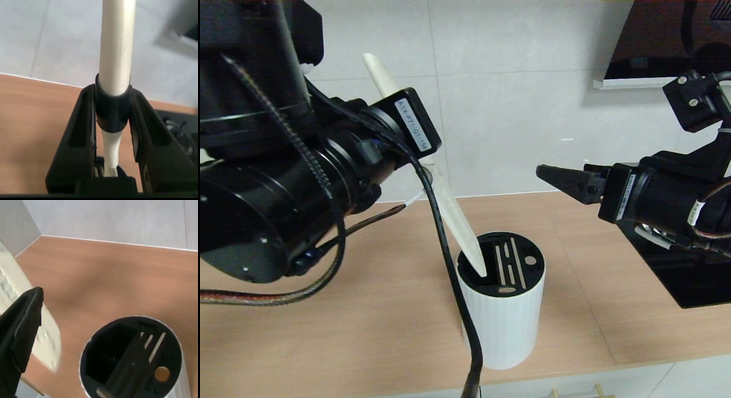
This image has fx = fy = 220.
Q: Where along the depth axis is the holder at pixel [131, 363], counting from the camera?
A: 30.4cm.
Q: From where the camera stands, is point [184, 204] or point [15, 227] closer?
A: Point [184, 204].
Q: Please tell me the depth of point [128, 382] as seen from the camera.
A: 28.8cm.
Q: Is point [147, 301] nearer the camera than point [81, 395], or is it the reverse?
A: Point [81, 395].
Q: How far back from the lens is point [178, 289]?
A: 64.8cm.
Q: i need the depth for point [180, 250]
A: 72.3cm.
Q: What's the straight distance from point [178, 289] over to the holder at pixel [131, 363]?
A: 41.2cm.
